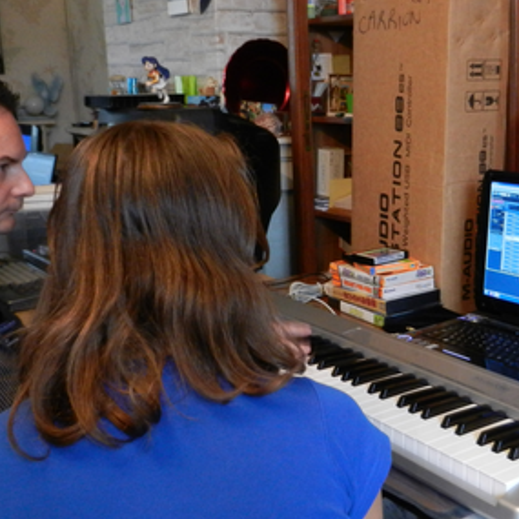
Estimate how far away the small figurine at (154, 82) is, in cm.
332.0
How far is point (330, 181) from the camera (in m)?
2.605
